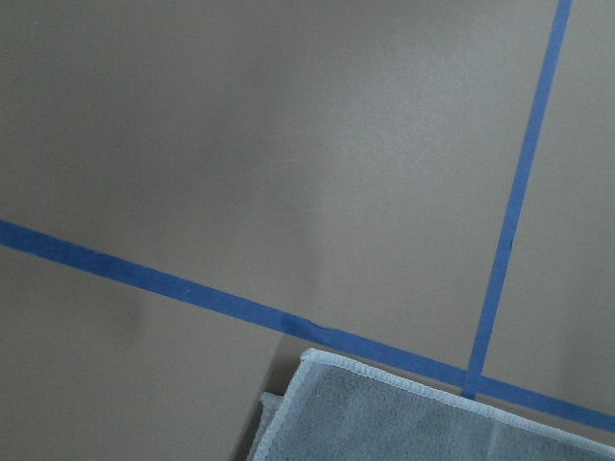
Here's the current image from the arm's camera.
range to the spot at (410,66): 252 mm.
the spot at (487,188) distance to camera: 262 mm.
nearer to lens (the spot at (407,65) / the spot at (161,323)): The spot at (161,323).
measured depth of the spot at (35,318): 194 mm.
